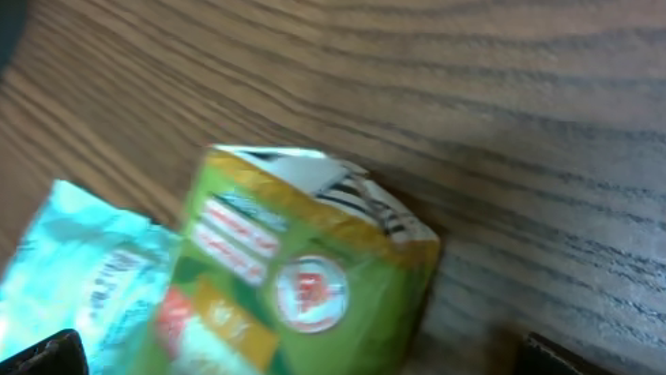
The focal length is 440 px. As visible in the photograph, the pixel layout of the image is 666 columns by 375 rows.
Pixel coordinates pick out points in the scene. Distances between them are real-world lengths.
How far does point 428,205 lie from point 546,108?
3.9cm

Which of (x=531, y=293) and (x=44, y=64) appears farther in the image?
(x=44, y=64)

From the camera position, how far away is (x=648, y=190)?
108 millimetres

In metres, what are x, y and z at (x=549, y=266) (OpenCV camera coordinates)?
(0.053, 0.019, 0.112)

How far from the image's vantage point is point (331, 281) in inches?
3.33

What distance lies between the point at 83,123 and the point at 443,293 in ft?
0.521

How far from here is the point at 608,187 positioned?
11.1 centimetres

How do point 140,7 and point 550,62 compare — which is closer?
point 550,62

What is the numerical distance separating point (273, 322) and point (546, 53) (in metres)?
0.097

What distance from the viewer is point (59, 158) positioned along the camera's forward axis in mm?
183

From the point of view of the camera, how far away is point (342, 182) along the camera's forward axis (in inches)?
3.93

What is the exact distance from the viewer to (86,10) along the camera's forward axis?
192 millimetres

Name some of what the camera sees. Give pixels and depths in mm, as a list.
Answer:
- teal packet (68, 272): 137 mm

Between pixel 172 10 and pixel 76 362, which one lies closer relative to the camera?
pixel 76 362

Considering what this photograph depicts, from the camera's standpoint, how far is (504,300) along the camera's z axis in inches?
4.50

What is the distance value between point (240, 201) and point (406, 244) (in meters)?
0.036

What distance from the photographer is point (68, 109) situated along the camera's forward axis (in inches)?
7.32

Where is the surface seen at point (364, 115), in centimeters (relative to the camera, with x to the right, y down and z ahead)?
(0.9, -2.2, 13.6)
